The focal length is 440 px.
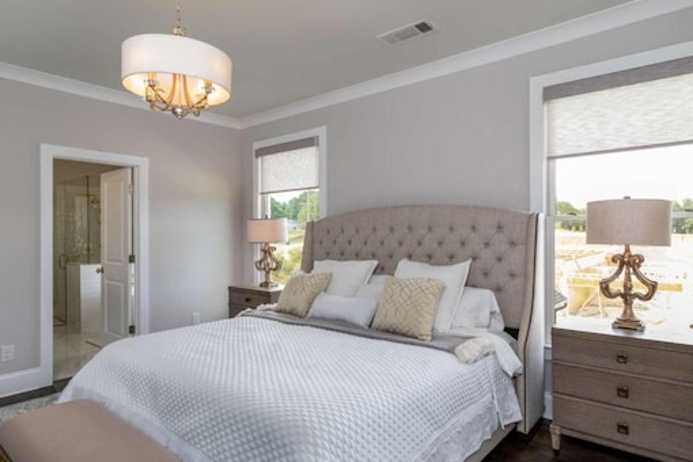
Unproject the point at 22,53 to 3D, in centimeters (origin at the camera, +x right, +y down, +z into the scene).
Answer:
(-245, -134, 320)

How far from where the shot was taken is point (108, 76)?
370 centimetres

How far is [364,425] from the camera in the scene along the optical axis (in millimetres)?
1579

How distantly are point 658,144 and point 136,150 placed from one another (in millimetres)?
4285

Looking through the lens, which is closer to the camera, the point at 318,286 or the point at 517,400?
the point at 517,400

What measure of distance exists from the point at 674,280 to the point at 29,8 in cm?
426

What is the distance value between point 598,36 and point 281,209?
3261mm

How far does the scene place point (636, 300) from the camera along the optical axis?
291 centimetres

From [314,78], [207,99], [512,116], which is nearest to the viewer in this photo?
[207,99]

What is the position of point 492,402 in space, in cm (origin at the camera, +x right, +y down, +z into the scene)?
(79, 93, 241)

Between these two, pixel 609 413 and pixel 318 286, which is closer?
pixel 609 413

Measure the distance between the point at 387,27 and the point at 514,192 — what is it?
4.78ft

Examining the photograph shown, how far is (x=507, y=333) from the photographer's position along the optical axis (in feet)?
9.81

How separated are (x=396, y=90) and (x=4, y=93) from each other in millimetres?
3242

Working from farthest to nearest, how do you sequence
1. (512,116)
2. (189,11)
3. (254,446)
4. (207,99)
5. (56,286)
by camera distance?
(56,286) > (512,116) > (189,11) > (207,99) > (254,446)

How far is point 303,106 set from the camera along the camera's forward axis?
454 cm

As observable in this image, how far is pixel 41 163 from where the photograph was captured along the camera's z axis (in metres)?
3.63

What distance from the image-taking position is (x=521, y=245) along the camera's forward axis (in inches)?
119

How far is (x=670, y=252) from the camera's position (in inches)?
110

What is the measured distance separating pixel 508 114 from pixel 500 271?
3.75ft

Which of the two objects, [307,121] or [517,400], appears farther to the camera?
[307,121]

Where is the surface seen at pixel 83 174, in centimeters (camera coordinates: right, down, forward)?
(-393, -84, 638)

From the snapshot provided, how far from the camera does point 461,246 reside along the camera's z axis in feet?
10.8
